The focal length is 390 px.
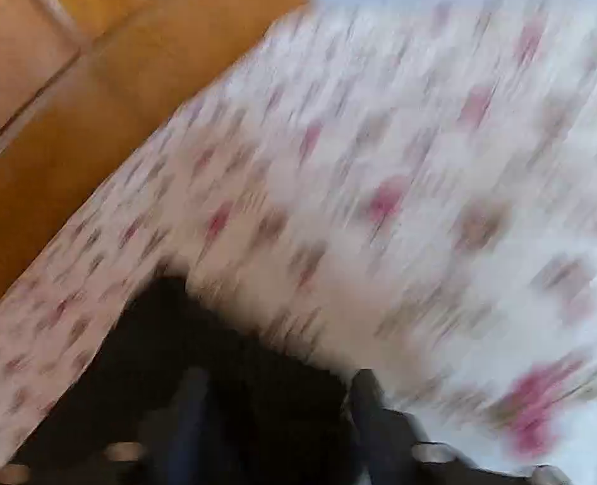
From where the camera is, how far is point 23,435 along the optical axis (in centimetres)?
20.8

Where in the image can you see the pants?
[185,340]

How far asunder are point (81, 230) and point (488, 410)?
0.41m

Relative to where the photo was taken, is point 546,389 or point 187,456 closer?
point 187,456

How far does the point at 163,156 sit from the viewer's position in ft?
1.28

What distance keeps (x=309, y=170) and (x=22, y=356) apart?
0.976 feet

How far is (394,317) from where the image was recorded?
14.9 cm

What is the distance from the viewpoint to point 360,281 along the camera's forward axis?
16.9 centimetres

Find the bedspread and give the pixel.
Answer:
(469, 189)

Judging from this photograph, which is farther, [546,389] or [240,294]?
[240,294]

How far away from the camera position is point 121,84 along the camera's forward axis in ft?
1.61

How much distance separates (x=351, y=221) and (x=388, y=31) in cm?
25.4

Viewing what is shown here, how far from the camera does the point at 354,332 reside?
0.15 meters

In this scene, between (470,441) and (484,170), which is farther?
(484,170)

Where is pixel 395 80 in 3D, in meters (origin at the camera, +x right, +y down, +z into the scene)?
(0.076, -0.126, 0.277)

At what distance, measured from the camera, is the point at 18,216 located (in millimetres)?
450

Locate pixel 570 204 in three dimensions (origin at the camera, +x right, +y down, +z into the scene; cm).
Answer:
(12.0, -1.9, 14.0)

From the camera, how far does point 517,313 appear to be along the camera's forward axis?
12.5 cm

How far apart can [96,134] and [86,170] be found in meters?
0.06
